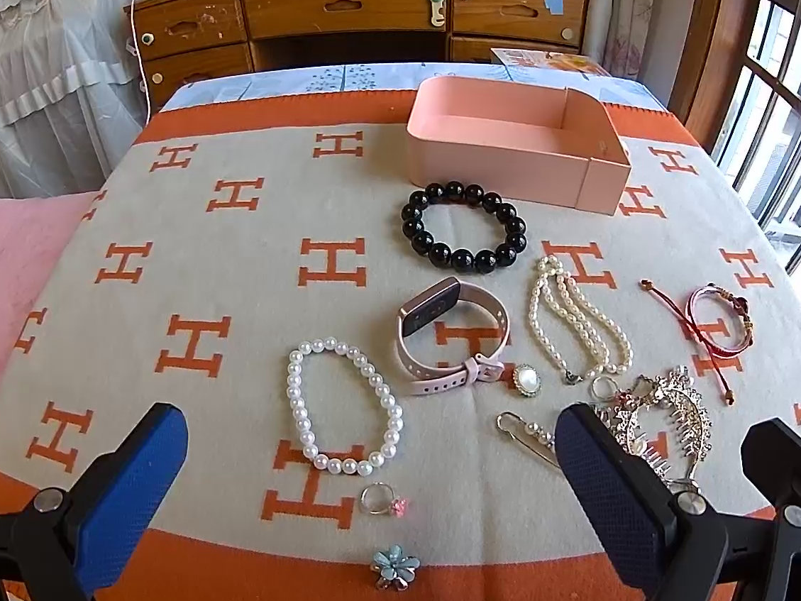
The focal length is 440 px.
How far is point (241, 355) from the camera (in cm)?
25.4
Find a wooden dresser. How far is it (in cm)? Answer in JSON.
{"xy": [360, 3], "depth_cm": 87.0}
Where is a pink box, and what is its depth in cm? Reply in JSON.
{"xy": [513, 160], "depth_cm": 30.2}
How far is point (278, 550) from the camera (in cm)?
18.1
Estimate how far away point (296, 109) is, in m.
0.45
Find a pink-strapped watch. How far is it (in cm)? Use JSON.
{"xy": [482, 367], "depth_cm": 22.4}
